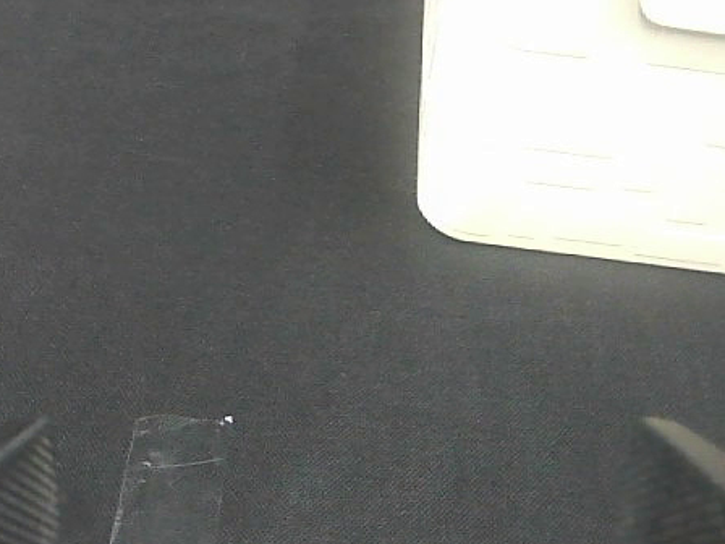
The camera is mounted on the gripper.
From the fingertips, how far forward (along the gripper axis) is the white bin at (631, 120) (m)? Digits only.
0.273
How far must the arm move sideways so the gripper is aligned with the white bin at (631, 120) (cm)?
right 14.1
